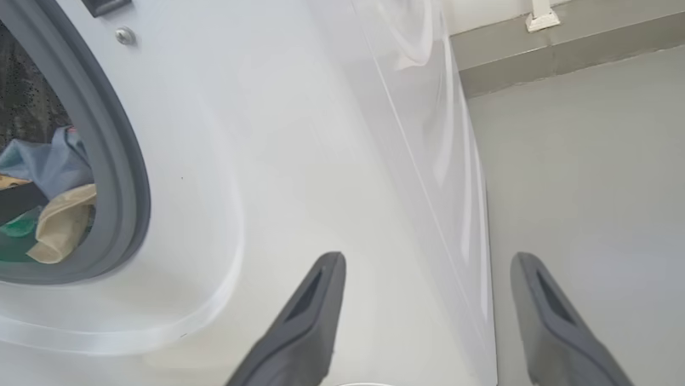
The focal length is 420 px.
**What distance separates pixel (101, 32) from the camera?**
I'd say 0.21 m.

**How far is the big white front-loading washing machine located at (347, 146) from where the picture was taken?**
That's 0.20 m.

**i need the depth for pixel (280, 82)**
I'd estimate 0.18 m.

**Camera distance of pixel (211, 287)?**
It's about 0.32 m away.

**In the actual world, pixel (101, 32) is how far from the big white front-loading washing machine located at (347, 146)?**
It's about 0.13 m.

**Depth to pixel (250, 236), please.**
That's 0.25 m.

